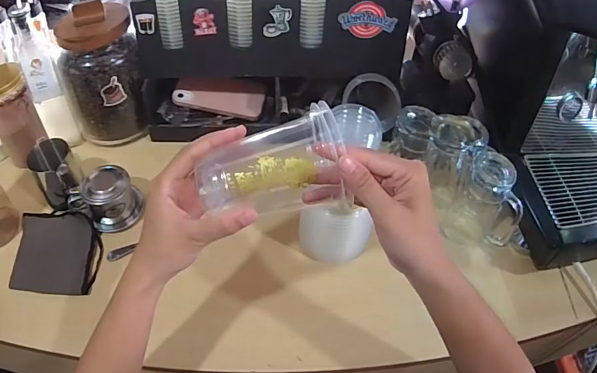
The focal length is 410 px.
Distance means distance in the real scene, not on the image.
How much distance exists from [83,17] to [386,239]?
52.3 centimetres

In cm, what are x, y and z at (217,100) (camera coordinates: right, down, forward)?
(-13.4, -14.4, 66.6)

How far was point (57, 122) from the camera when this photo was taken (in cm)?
59.4

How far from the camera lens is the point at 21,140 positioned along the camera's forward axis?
0.568 m

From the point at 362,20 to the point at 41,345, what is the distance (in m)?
0.619

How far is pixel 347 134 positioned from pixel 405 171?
14.1cm

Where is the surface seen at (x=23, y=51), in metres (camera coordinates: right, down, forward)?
(-0.417, -0.202, 0.499)

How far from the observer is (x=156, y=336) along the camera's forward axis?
17.55 inches

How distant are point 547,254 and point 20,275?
697mm

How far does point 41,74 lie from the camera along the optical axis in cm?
51.3

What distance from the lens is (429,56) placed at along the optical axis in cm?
56.7

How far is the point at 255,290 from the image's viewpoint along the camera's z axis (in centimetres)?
49.4

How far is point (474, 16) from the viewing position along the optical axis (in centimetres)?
60.3

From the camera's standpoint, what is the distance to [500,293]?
506 millimetres

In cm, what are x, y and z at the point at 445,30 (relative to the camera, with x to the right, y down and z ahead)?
(22.4, -22.2, 54.9)

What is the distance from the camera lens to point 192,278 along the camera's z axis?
1.645ft

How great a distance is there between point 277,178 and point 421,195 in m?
0.107
